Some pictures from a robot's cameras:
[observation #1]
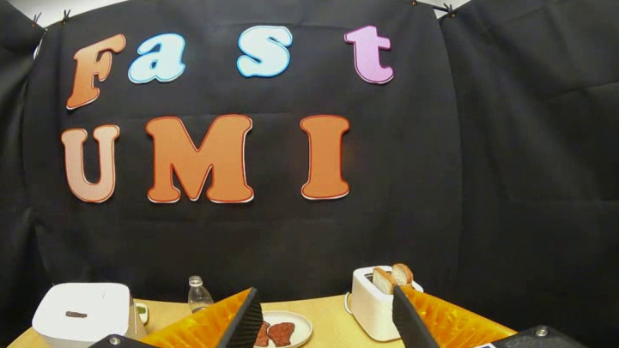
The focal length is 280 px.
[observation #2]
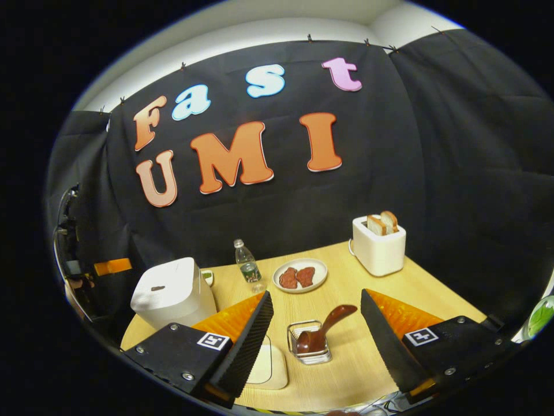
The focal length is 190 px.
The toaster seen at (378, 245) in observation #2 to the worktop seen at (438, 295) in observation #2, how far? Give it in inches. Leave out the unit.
10
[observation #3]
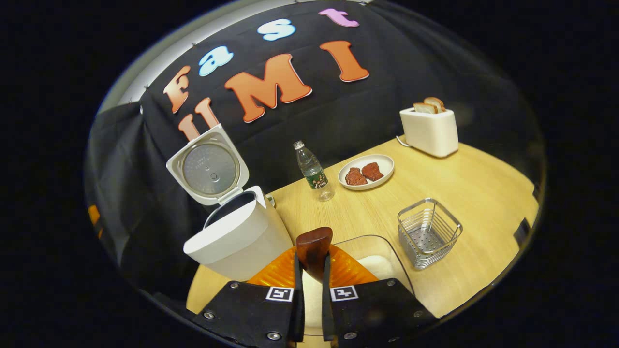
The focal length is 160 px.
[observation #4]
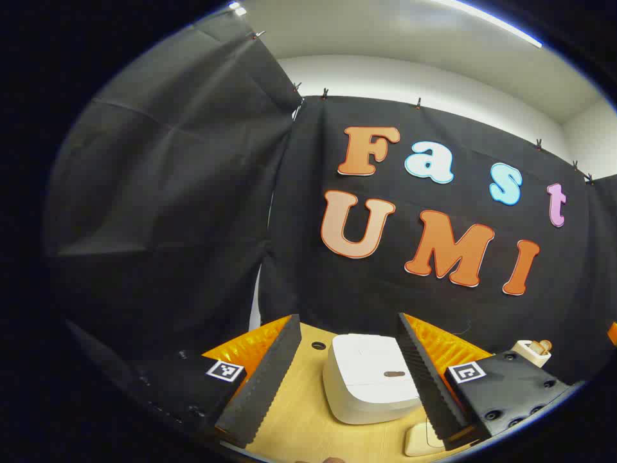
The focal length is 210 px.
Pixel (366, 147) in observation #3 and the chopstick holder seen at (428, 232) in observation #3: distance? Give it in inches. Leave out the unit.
24
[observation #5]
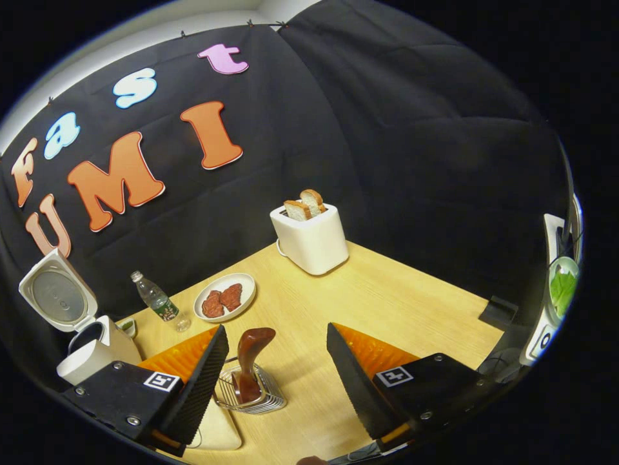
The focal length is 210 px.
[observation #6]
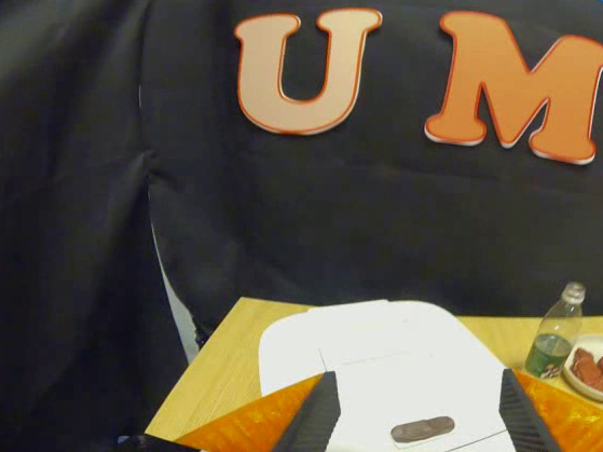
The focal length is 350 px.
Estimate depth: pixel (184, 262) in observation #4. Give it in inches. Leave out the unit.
24
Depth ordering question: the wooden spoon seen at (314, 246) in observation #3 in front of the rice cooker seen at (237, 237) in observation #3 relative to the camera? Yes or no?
Yes
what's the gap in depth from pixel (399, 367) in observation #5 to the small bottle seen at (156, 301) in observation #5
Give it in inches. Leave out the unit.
12
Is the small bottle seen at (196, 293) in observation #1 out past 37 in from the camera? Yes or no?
No
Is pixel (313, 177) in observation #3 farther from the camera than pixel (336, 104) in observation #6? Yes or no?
No
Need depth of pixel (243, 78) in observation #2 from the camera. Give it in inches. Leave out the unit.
27
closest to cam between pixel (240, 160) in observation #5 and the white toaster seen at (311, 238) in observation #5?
white toaster seen at (311, 238) in observation #5
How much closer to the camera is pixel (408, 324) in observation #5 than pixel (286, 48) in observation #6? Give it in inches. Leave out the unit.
13
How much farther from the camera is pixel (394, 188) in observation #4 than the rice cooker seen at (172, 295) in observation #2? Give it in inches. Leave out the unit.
18
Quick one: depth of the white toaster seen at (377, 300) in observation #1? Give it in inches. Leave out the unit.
21
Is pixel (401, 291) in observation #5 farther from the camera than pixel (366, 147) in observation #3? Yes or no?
No
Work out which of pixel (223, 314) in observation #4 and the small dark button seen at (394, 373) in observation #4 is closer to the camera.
small dark button seen at (394, 373) in observation #4
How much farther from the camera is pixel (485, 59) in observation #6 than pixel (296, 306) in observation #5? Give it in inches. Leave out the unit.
3
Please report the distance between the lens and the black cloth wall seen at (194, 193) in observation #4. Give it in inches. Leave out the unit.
24
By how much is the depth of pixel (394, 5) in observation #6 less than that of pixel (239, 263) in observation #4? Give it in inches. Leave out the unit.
15
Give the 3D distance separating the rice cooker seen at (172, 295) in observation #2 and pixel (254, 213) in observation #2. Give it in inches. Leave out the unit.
22
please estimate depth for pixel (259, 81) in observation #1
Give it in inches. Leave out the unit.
34
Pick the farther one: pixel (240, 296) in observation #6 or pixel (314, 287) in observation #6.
pixel (240, 296) in observation #6
